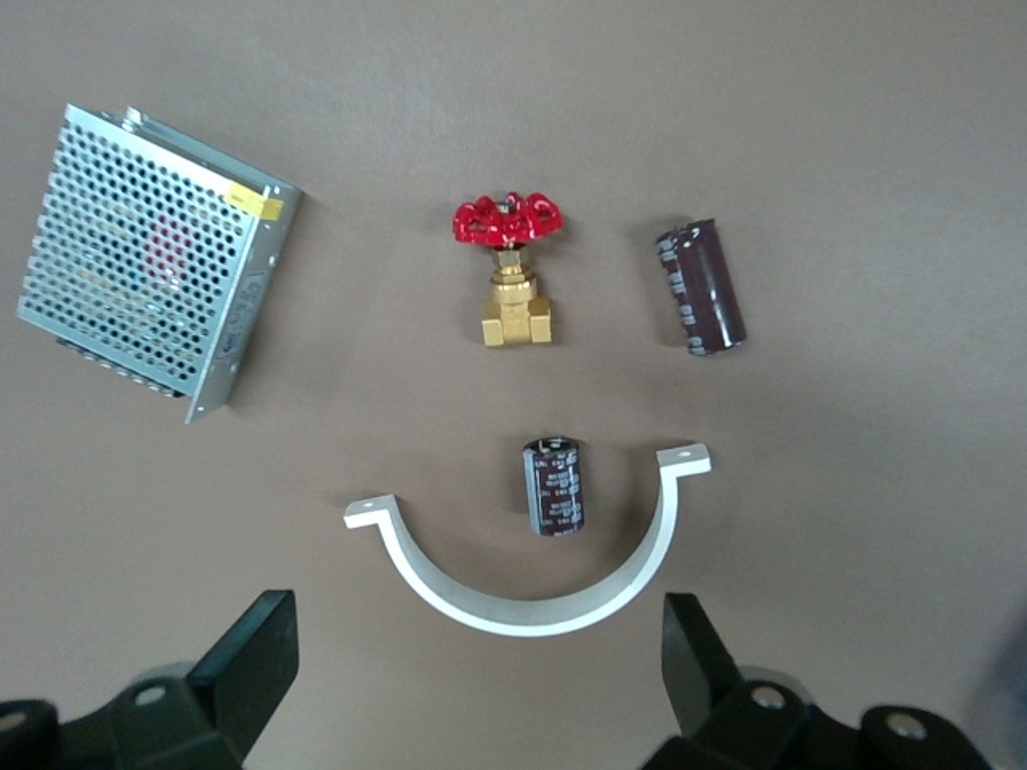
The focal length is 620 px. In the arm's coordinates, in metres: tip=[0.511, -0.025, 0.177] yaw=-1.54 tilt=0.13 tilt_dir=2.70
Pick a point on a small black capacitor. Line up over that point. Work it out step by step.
Small black capacitor: pixel (552, 483)
Spot straight below the gripper: (520, 434)
Offset right in the image ≈ 0.018 m
Offset up in the image ≈ -0.019 m
Image right, in the arm's axes = (cos(yaw), sin(yaw)) = (cos(-1.54), sin(-1.54)) = (0.031, -1.000)
Image up, in the arm's axes = (-sin(yaw), cos(yaw)) = (1.000, 0.031)
Move = offset right × image right + offset up × image up = 0.018 × (0.031, -1.000) + (-0.019) × (1.000, 0.031) = (-0.018, -0.019) m
Goal = tip + move = (0.511, -0.025) + (-0.018, -0.019) = (0.493, -0.044) m
Length of the move = √((-0.018)² + (-0.019)²) = 0.026 m
Lined up to begin with (within 0.02 m)? 0.026 ≥ 0.02, so no
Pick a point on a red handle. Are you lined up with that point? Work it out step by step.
Red handle: pixel (511, 223)
Spot straight below the gripper: (520, 434)
Offset right in the image ≈ 0.000 m
Offset up in the image ≈ 0.111 m
Image right, in the arm's axes = (cos(yaw), sin(yaw)) = (cos(-1.54), sin(-1.54)) = (0.031, -1.000)
Image up, in the arm's axes = (-sin(yaw), cos(yaw)) = (1.000, 0.031)
Move = offset right × image right + offset up × image up = 0.000 × (0.031, -1.000) + 0.111 × (1.000, 0.031) = (0.111, 0.003) m
Goal = tip + move = (0.511, -0.025) + (0.111, 0.003) = (0.622, -0.022) m
Length of the move = √(0.111² + 0.003²) = 0.111 m
Lined up (within 0.02 m)? 0.111 ≥ 0.02, so no
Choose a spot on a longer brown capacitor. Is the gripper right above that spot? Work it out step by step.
Longer brown capacitor: pixel (703, 289)
Spot straight below the gripper: (520, 434)
Offset right in the image ≈ 0.091 m
Offset up in the image ≈ 0.080 m
Image right, in the arm's axes = (cos(yaw), sin(yaw)) = (cos(-1.54), sin(-1.54)) = (0.031, -1.000)
Image up, in the arm's axes = (-sin(yaw), cos(yaw)) = (1.000, 0.031)
Move = offset right × image right + offset up × image up = 0.091 × (0.031, -1.000) + 0.080 × (1.000, 0.031) = (0.083, -0.089) m
Goal = tip + move = (0.511, -0.025) + (0.083, -0.089) = (0.594, -0.114) m
Length of the move = √(0.083² + (-0.089)²) = 0.122 m
Lined up (within 0.02 m)? 0.122 ≥ 0.02, so no
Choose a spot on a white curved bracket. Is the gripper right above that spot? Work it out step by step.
White curved bracket: pixel (528, 615)
Spot straight below the gripper: (520, 434)
Offset right in the image ≈ 0.004 m
Offset up in the image ≈ -0.106 m
Image right, in the arm's axes = (cos(yaw), sin(yaw)) = (cos(-1.54), sin(-1.54)) = (0.031, -1.000)
Image up, in the arm's axes = (-sin(yaw), cos(yaw)) = (1.000, 0.031)
Move = offset right × image right + offset up × image up = 0.004 × (0.031, -1.000) + (-0.106) × (1.000, 0.031) = (-0.106, -0.007) m
Goal = tip + move = (0.511, -0.025) + (-0.106, -0.007) = (0.405, -0.032) m
Length of the move = √((-0.106)² + (-0.007)²) = 0.106 m
Lined up (within 0.02 m)? 0.106 ≥ 0.02, so no
